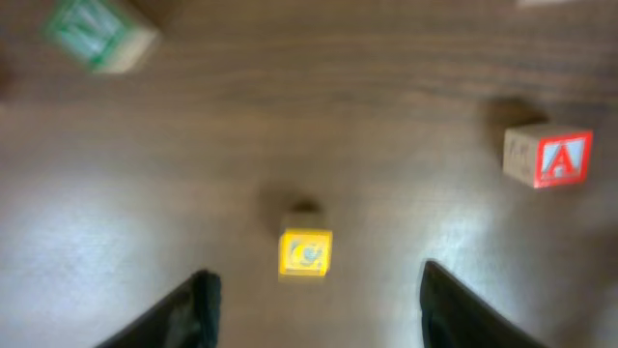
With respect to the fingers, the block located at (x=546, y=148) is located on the right.
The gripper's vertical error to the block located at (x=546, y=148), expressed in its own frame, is 0.012m up.
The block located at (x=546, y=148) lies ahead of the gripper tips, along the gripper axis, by 0.084m.
